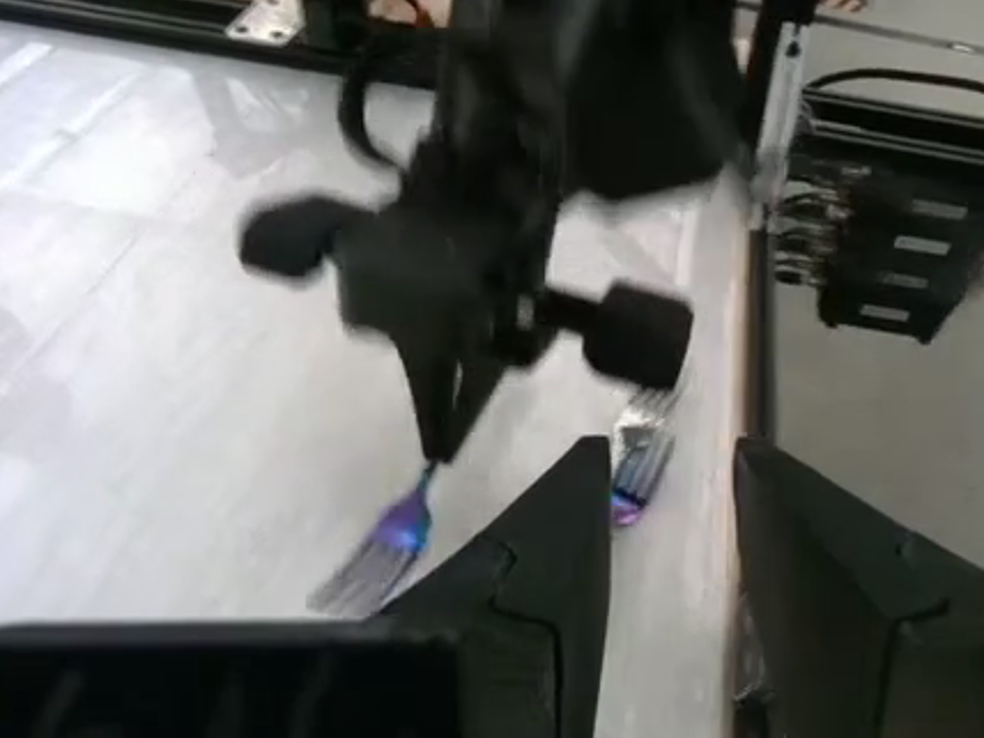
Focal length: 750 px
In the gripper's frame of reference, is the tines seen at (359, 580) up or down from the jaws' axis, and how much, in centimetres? 17.1 cm down
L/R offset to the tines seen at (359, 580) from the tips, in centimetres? 12.7 cm left
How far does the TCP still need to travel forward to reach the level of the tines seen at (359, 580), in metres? Around 0.192 m
